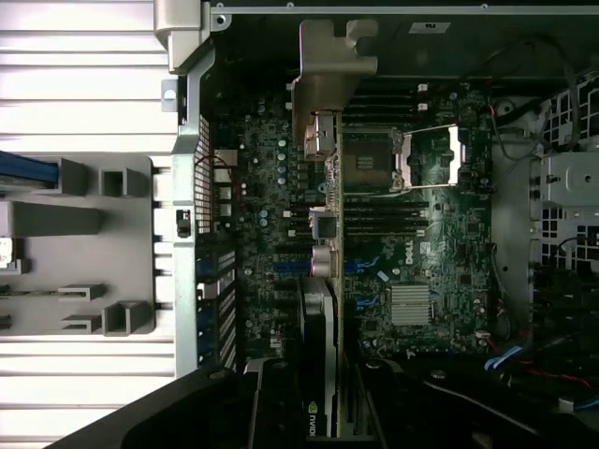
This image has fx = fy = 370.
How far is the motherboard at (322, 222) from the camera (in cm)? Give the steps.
True size ≈ 29.4 cm
Edges: (227, 227), (489, 215)
Size in pixels = √((489 - 227)² + (227 - 215)²) = 262 px
Depth = focal length × true size / size in pixels = 370 × 29.4 / 262 = 41.5 cm
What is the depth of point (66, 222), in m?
0.36
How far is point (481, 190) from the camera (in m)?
0.41
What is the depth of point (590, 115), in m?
0.35
